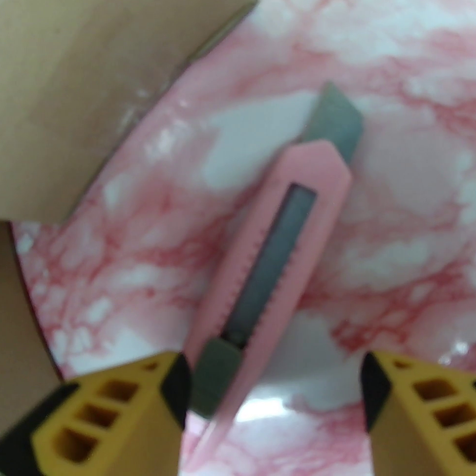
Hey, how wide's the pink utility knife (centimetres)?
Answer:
about 2.7 centimeters
